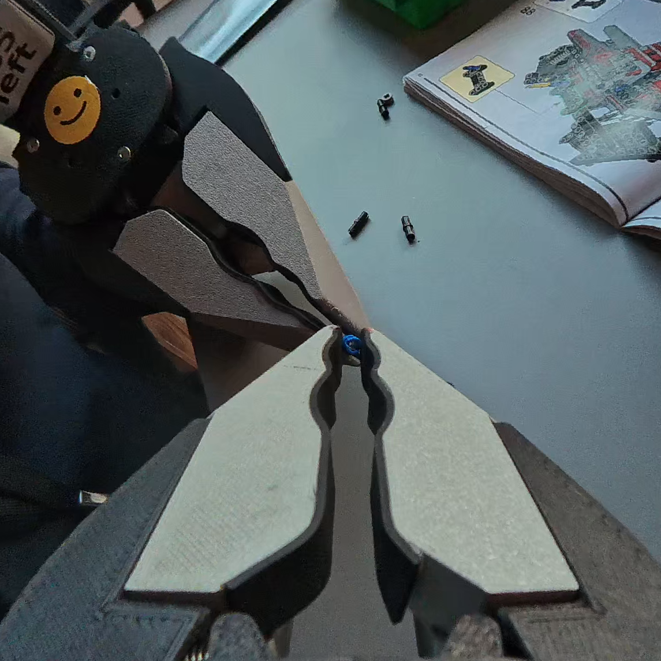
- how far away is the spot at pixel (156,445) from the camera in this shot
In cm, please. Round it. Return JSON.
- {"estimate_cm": 26}
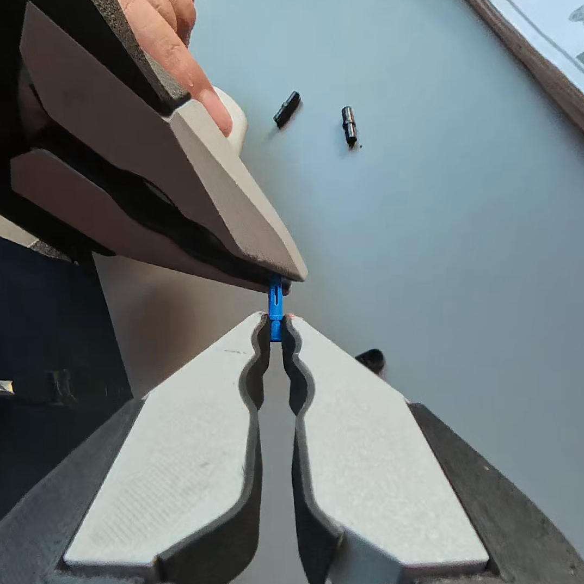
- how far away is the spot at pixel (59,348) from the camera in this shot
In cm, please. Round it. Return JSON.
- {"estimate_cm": 23}
